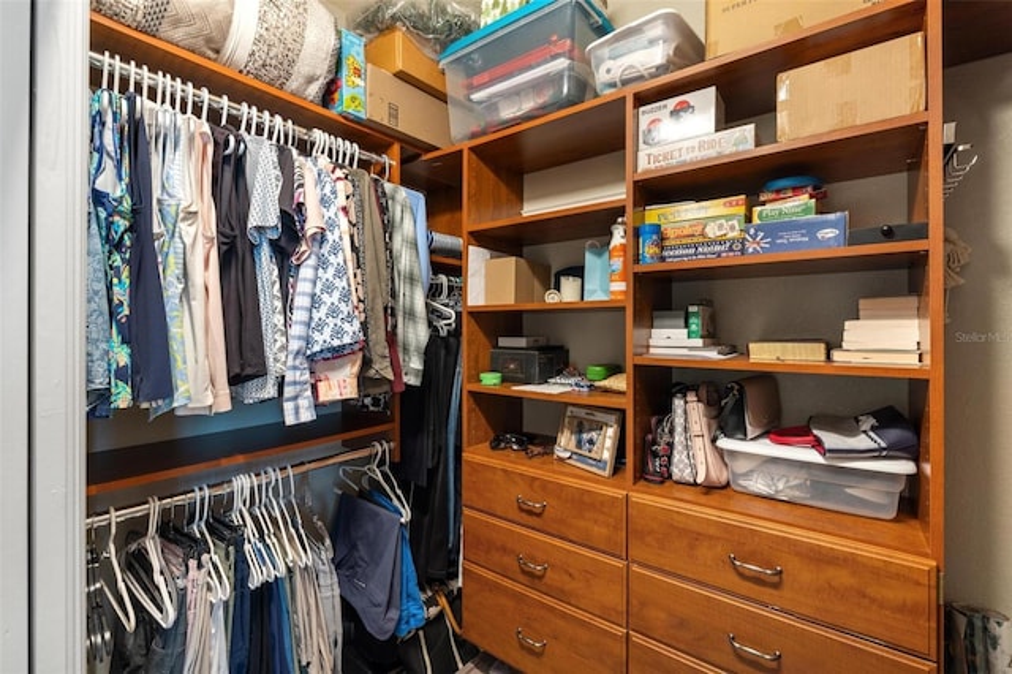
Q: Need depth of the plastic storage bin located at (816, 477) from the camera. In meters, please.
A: 1.34
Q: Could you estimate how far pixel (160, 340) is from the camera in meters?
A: 1.21
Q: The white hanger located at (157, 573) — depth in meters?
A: 1.32
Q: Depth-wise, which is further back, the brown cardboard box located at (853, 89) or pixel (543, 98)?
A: pixel (543, 98)
